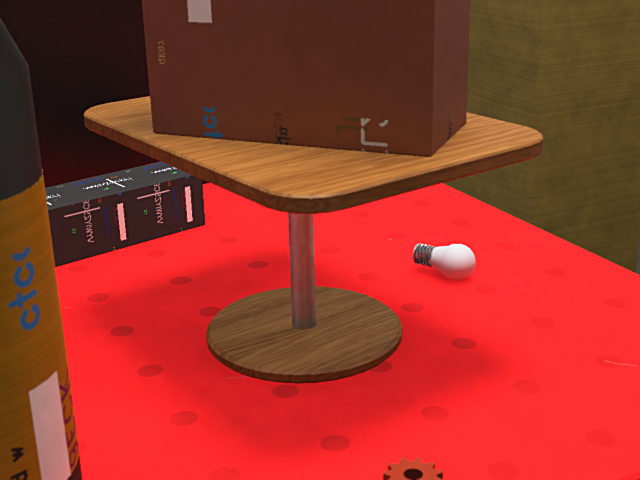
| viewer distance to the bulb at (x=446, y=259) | 60 cm |
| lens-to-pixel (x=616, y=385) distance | 48 cm |
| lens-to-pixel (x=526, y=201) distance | 227 cm |
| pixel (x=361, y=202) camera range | 39 cm |
